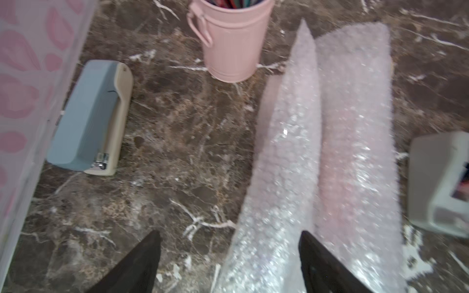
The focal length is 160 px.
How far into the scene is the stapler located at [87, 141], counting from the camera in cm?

In camera coordinates, the stapler located at [87, 141] has a depth of 18.8 centimetres.

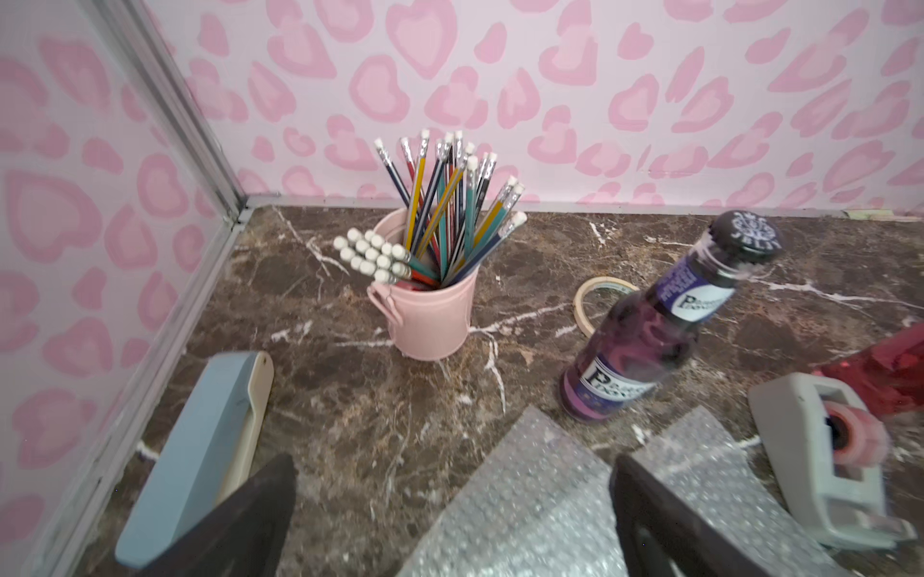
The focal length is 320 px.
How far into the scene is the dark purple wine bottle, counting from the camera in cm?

In camera coordinates, the dark purple wine bottle has a depth of 19.4 centimetres.

